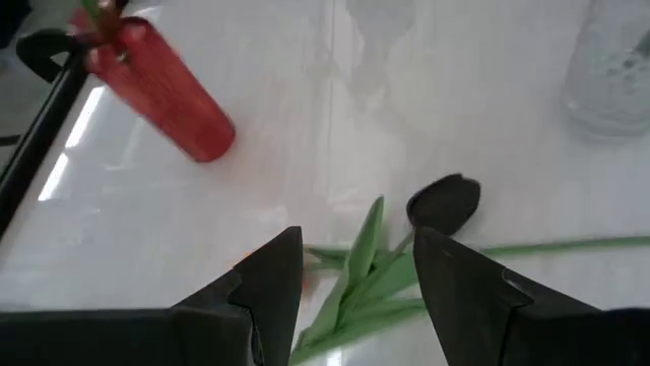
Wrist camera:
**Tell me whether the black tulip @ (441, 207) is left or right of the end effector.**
That's right.

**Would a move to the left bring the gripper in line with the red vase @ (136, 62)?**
yes

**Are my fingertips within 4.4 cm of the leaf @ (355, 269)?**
no

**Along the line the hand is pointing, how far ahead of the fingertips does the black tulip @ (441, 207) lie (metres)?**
Roughly 0.083 m ahead of the tips.

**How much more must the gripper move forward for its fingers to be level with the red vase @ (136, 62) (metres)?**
Approx. 0.129 m.

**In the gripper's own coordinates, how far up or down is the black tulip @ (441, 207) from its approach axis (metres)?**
It's 0.024 m down in the gripper's frame.

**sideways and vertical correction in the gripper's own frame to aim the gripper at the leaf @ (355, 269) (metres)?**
Move the gripper 0.007 m right and 0.066 m down.

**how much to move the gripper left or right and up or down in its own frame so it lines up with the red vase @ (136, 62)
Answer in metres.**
Shift 0.135 m left and 0.058 m up.

